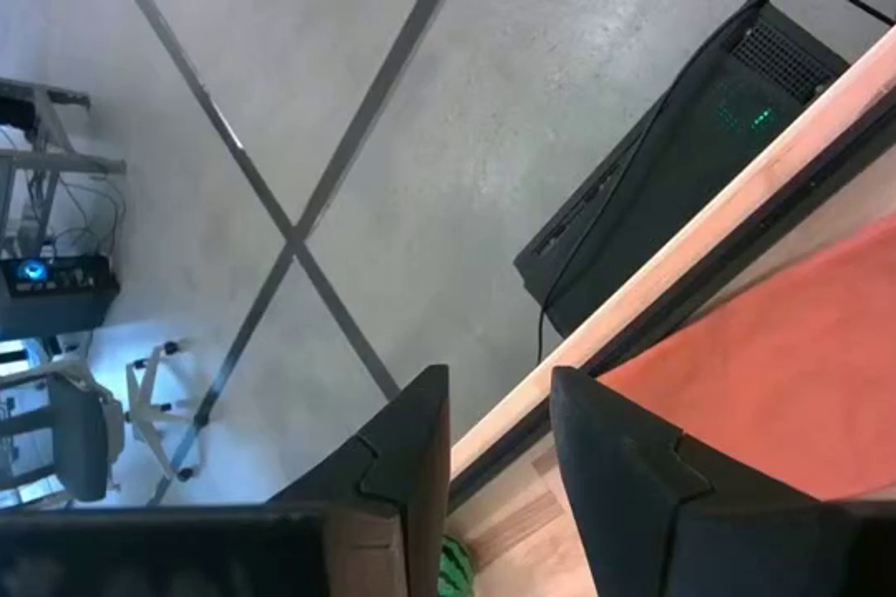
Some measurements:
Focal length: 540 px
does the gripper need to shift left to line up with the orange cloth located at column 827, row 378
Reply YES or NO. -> NO.
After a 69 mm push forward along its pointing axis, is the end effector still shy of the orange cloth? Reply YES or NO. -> YES.
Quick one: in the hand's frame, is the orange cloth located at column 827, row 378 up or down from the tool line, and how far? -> Down: 89 mm.
